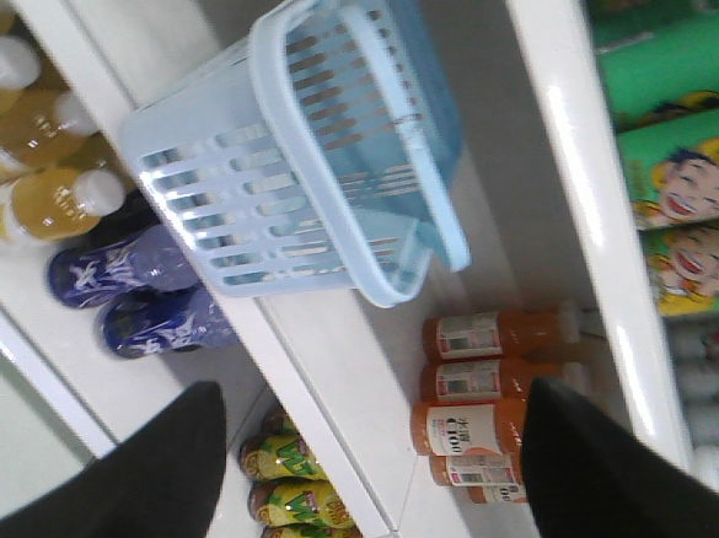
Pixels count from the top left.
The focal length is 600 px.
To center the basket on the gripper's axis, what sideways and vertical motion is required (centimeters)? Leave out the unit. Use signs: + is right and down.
-3.8, -1.0
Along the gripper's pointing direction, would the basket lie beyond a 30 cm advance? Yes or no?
no
